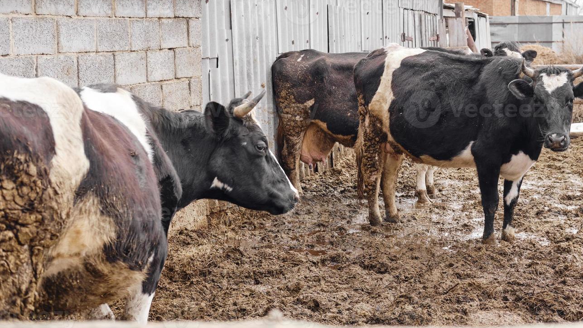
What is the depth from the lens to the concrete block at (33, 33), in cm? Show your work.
Edge pixels: (12, 35), (55, 35)
Real size across the view ≈ 30.5 cm
Size in the image = 55 - 12 = 43 px
Focal length ≈ 620 px
Depth = focal length · real size / size in the image = 620 · 30.5 / 43 = 439.8 cm
